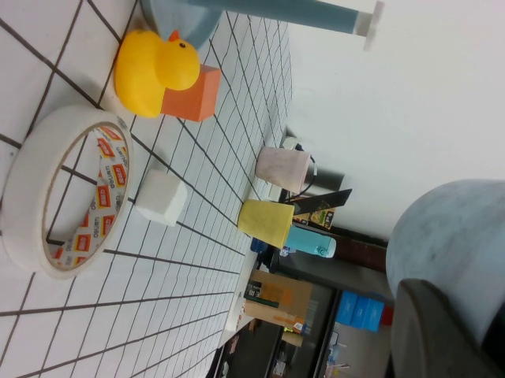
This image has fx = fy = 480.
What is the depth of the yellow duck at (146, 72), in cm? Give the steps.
True size ≈ 5.1 cm
Opposite edges: (120, 99), (180, 39)
Size in the image = sqrt((180 - 120)^2 + (99 - 39)^2) = 85 px
Distance from the camera = focal length * true size / size in the image = 480 * 5.1 / 85 = 28.8 cm
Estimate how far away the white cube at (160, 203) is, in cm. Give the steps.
True size ≈ 3.9 cm
Opposite edges: (154, 221), (170, 174)
Size in the image = sqrt((170 - 154)^2 + (221 - 174)^2) = 50 px
Distance from the camera = focal length * true size / size in the image = 480 * 3.9 / 50 = 37.4 cm
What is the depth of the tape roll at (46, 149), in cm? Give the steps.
True size ≈ 8.6 cm
Opposite edges: (43, 271), (91, 107)
Size in the image = sqrt((91 - 43)^2 + (271 - 107)^2) = 171 px
Distance from the camera = focal length * true size / size in the image = 480 * 8.6 / 171 = 24.1 cm
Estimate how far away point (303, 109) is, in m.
1.149
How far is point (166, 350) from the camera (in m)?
0.579
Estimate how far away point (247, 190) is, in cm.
83.6
